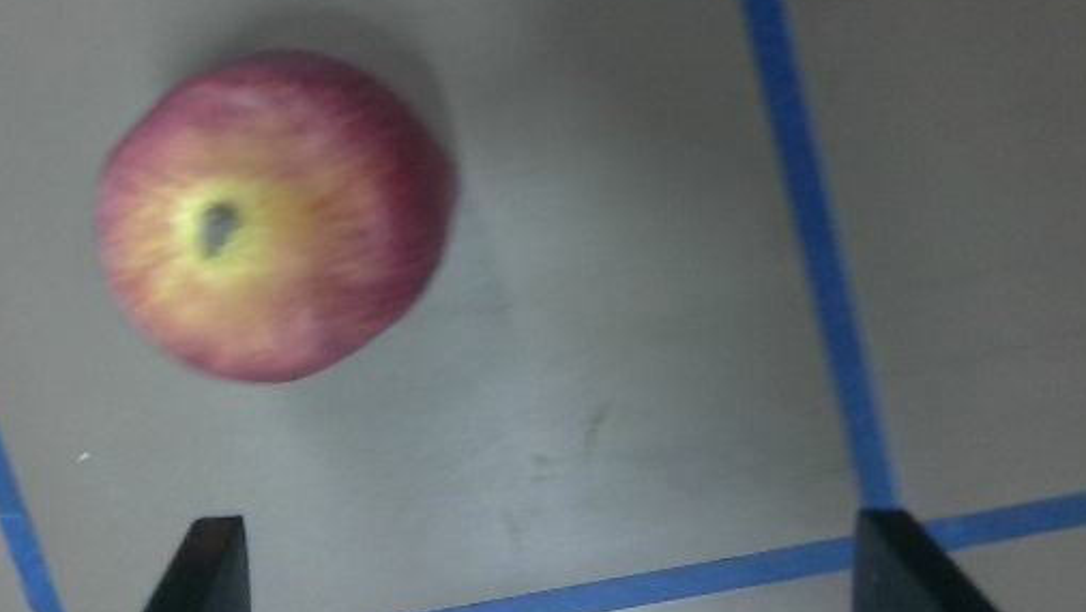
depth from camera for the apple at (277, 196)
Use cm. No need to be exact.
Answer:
Roughly 22 centimetres
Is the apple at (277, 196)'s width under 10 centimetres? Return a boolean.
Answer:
True
